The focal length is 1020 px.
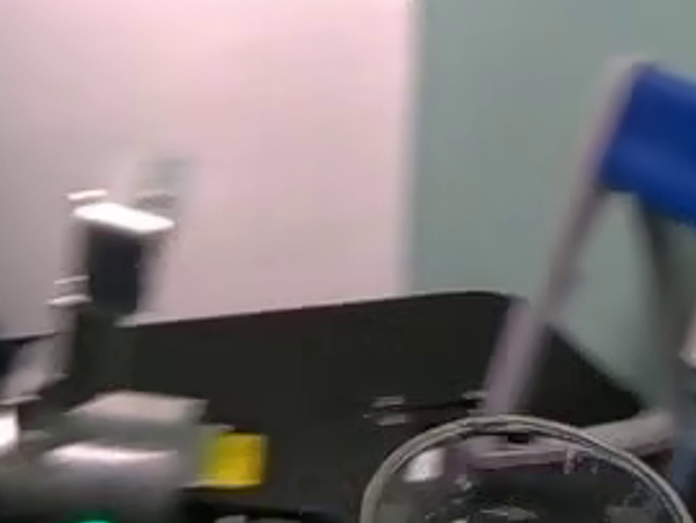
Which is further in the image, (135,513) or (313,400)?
(313,400)

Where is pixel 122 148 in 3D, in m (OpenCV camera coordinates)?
(-0.232, -0.119, 1.084)

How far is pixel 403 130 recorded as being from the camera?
1159 millimetres

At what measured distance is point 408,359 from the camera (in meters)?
0.794

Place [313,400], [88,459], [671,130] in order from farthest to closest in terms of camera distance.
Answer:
[313,400] → [671,130] → [88,459]

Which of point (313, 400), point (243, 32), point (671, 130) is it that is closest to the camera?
point (671, 130)

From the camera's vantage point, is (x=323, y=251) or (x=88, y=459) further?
(x=323, y=251)

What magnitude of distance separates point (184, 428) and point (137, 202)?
132 millimetres

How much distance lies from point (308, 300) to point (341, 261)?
0.061 meters

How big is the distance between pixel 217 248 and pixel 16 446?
755mm

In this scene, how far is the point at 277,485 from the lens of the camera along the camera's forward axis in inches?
16.40

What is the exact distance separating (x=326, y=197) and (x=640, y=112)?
0.642 meters

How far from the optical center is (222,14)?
3.461 feet

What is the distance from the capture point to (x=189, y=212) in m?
1.131

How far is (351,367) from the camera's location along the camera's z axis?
78.1 centimetres

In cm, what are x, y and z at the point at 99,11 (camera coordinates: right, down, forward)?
(-24.3, -24.7, 102.4)

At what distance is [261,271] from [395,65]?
0.280 meters

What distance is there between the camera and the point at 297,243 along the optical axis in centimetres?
117.9

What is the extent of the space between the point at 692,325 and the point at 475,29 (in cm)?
43.1

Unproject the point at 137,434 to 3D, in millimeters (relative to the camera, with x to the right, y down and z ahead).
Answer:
(-82, 68, 413)

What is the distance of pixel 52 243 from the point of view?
110.6 centimetres

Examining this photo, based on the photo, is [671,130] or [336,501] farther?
[671,130]

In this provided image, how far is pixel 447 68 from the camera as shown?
3.435 feet
